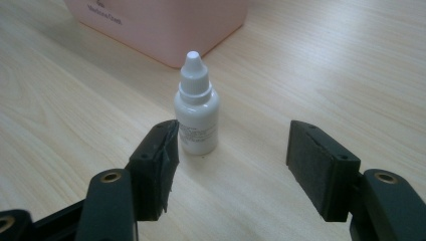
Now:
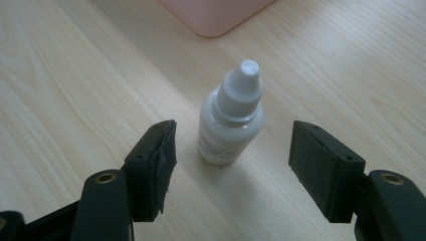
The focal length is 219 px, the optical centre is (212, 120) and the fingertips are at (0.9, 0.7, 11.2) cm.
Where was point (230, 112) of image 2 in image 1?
[192, 92]
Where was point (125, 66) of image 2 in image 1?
[117, 100]
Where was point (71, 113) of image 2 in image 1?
[76, 139]
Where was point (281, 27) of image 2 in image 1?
[235, 54]
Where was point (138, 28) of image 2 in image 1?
[124, 72]
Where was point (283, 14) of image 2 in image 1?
[235, 45]
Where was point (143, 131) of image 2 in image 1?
[137, 141]
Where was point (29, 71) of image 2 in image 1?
[41, 115]
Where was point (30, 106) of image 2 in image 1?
[42, 139]
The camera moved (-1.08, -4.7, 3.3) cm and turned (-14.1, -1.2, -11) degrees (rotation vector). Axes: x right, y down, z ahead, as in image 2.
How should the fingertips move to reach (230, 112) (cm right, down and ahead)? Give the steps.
In image 1: (192, 92)
Lens distortion: small
Corrected for the turn = (192, 92) rotated by (14.1, 1.2, 11) degrees = (207, 31)
Parallax in y = 31 - 112 = -81 px
Pixels from centre = 31 - 120 = -89 px
Depth = (focal length · move down - pixels from centre · move ahead) / parallax = (219 · (-4.7) - (-89) · 3.3) / (-81) = (-1029.3 - (-293.7)) / (-81) = -735.6 / (-81) = 9.1 cm
Right of the camera = (x - centre x) · depth / focal length = (230 - 212) · 9.1 / 219 = 0.7 cm
Down from the camera = (y - centre y) · depth / focal length = (112 - 120) · 9.1 / 219 = -0.3 cm
From the fingertips = (right, down, depth) - fingertips = (0.7, -0.3, 9.1) - (0.9, 0.7, 11.2) = (-0.2, -1.0, -2.1) cm
Between the fingers? maybe
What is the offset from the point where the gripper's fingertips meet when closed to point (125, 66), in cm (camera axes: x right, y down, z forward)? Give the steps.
In image 1: (117, 100)
Lens distortion: small
Corrected for the turn = (117, 100) rotated by (14.1, 1.2, 11) degrees = (128, 25)
Parallax in y = 25 - 66 = -41 px
Pixels from centre = 25 - 120 = -95 px
Depth = (focal length · move down - pixels from centre · move ahead) / parallax = (219 · (-4.7) - (-95) · 3.3) / (-41) = (-1029.3 - (-313.5)) / (-41) = -715.8 / (-41) = 17.5 cm
Right of the camera = (x - centre x) · depth / focal length = (125 - 212) · 17.5 / 219 = -7.0 cm
Down from the camera = (y - centre y) · depth / focal length = (66 - 120) · 17.5 / 219 = -4.3 cm
From the fingertips = (right, down, depth) - fingertips = (-7.0, -4.3, 17.5) - (0.9, 0.7, 11.2) = (-7.9, -5.0, 6.3) cm
Between the fingers? no
